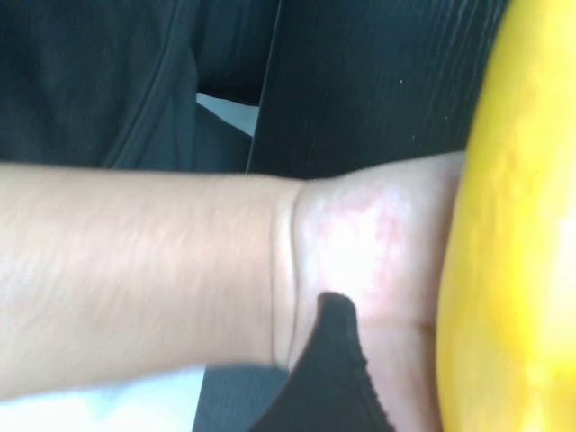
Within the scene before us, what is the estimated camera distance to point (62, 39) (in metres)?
0.297

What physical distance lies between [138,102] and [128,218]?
0.576 ft

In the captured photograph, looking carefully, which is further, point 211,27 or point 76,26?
point 211,27

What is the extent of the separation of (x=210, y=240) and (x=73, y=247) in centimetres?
4.7

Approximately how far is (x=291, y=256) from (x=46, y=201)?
9.0cm

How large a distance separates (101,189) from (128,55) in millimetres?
164

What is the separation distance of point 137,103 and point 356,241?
0.225 m

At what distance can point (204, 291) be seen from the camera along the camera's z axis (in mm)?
196

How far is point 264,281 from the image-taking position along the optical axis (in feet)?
0.644

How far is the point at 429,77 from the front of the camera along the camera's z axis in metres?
0.316

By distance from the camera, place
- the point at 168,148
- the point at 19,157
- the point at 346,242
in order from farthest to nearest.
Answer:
1. the point at 168,148
2. the point at 19,157
3. the point at 346,242

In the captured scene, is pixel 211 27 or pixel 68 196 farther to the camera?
pixel 211 27

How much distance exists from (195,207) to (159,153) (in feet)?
0.661

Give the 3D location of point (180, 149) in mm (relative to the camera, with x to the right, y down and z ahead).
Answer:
(-78, -59, 410)

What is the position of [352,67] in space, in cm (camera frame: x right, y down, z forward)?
(4.2, -10.0, 33.9)

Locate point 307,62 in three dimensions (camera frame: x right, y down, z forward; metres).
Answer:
(0.015, -0.107, 0.355)

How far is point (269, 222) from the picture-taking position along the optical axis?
198 millimetres

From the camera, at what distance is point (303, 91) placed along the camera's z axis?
1.177ft

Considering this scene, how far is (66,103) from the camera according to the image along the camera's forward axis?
312 millimetres

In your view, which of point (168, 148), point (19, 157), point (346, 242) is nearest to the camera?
point (346, 242)

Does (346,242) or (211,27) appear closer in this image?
(346,242)

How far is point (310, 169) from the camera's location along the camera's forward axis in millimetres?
364

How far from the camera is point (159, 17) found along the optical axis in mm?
346
